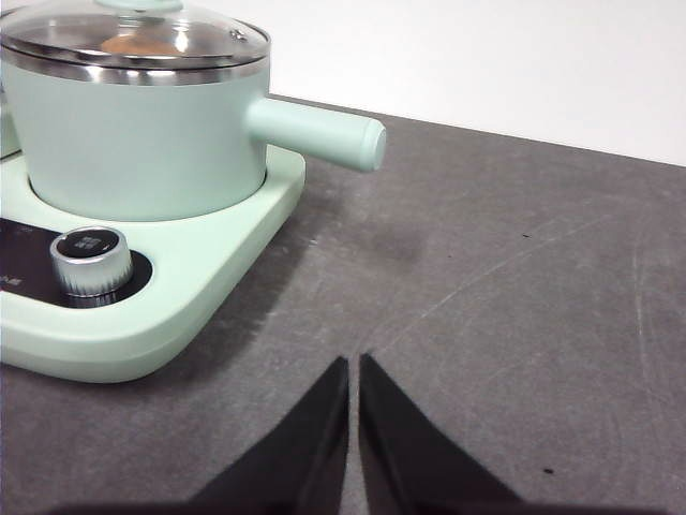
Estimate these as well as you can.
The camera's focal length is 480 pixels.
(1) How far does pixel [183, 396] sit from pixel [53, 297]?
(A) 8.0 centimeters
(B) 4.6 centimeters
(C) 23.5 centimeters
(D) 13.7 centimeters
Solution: A
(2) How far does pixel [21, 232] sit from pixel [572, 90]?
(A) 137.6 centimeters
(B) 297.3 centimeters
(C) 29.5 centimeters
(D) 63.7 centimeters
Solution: D
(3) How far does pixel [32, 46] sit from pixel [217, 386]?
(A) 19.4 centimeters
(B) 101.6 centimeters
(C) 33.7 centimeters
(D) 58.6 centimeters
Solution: A
